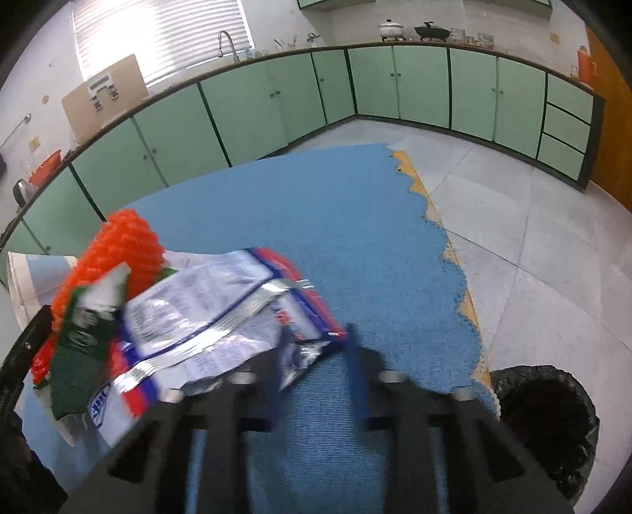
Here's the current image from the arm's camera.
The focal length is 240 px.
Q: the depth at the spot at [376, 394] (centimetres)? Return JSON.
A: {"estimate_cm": 7.5}
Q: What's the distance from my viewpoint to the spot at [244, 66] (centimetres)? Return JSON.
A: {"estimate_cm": 109.5}
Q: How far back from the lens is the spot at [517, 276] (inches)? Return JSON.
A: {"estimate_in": 25.7}
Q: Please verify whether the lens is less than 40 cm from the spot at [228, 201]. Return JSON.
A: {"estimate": true}
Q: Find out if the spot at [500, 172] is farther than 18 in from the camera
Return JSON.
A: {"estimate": true}
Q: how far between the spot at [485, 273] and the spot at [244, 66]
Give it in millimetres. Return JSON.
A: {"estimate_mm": 1728}
